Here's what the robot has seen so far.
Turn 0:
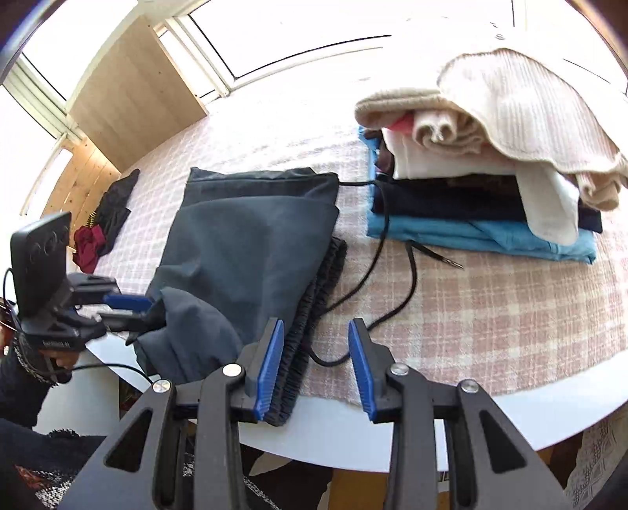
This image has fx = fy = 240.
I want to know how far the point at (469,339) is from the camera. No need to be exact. Looks like 165 mm.
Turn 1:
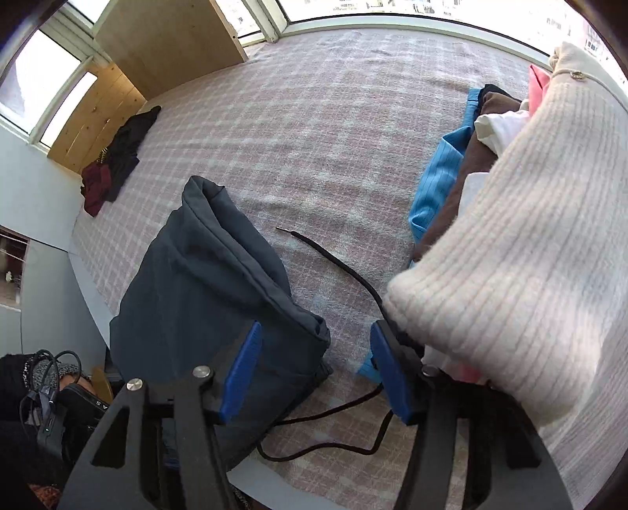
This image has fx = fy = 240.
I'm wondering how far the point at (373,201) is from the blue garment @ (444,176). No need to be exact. About 76 mm apart.
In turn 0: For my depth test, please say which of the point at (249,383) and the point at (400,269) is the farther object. The point at (400,269) is the more distant one.
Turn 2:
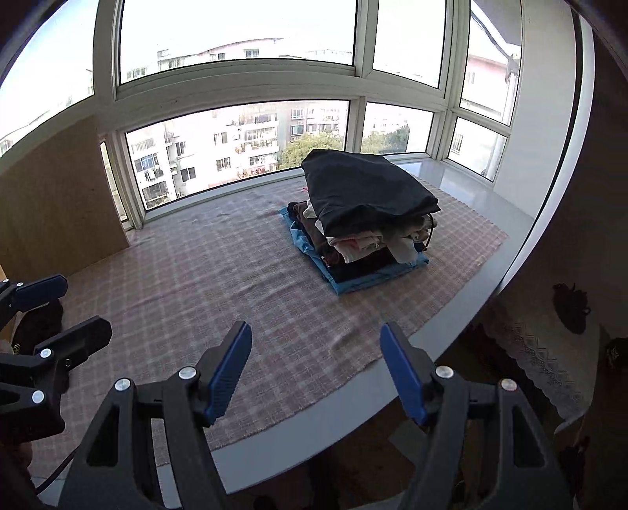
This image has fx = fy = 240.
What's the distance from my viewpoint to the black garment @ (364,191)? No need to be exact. 475 mm.
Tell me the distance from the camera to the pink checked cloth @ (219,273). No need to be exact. I'd estimate 532 mm.
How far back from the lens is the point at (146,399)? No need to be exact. The point at (146,399) sits about 61 mm away.
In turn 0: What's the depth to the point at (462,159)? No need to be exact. 148 mm, roughly.
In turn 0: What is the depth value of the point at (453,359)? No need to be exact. Depth: 164 mm.
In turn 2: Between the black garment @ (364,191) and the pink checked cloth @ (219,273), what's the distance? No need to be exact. approx 370 mm
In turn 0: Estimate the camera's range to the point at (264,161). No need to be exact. That's 350 mm.
